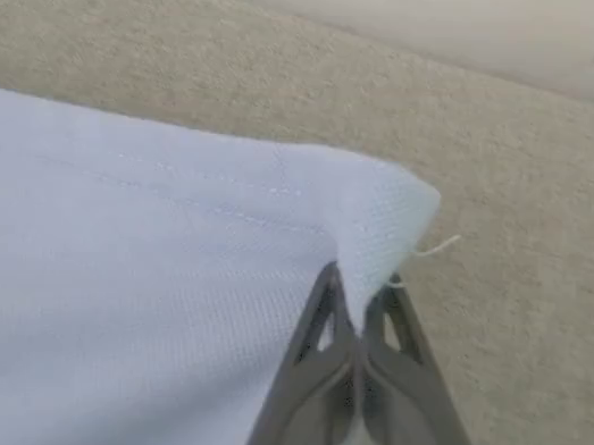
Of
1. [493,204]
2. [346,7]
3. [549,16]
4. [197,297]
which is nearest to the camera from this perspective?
[197,297]

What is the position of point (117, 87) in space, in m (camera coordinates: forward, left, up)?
(0.232, 0.072, 0.054)

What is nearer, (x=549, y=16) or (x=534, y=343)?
(x=534, y=343)

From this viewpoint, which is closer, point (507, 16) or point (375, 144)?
point (375, 144)

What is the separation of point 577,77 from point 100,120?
0.912 feet

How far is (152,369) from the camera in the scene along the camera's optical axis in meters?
0.179

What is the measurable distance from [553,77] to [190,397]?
11.52 inches

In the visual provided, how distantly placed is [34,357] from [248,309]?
66mm

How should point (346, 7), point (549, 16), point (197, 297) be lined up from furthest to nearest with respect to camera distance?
point (346, 7), point (549, 16), point (197, 297)

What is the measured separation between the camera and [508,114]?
0.245m

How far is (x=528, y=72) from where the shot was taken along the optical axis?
0.340 m

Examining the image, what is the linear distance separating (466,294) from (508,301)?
17 millimetres

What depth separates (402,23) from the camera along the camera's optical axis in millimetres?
338

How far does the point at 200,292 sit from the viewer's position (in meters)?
0.188

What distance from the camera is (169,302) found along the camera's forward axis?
188mm

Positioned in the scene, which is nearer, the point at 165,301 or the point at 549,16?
the point at 165,301

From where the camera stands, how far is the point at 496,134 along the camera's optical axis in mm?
240

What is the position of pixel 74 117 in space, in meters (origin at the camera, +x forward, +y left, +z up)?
(0.221, 0.084, 0.040)

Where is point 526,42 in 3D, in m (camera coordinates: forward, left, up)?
(0.318, -0.136, 0.107)

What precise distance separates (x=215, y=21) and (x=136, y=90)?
0.174 ft

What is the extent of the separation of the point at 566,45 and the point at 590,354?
0.637 feet

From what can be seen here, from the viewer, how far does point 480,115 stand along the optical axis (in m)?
0.243

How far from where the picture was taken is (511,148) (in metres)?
0.238
